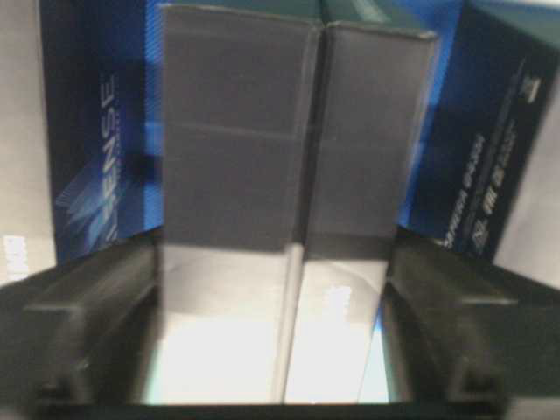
Q1. What's the 3D distance the surface at (x=229, y=235) to the surface at (x=114, y=181) (cm)? Round it. Digits only.
A1. 8

Q2. How long would a straight line from the surface at (x=77, y=115) to the surface at (x=495, y=224) be (cm)? Round it. Digits only.
A2. 11

Q3. How far does the camera sit from the surface at (x=77, y=115) (cm)? Round it. Digits only.
A3. 14

Q4. Tell me if the surface at (x=513, y=283) is farther away than the surface at (x=522, y=38).
A4. no

Q5. In this picture, how far from the camera is the surface at (x=495, y=224) (cm)? Round it. Digits only.
A5. 13

Q6. What's the spatial distance between the surface at (x=513, y=283) and the surface at (x=528, y=217) (cm)? Round it. Digits only.
A6. 3

Q7. distance camera the surface at (x=229, y=235)
In cm, please. Round it. Digits only.
A7. 12

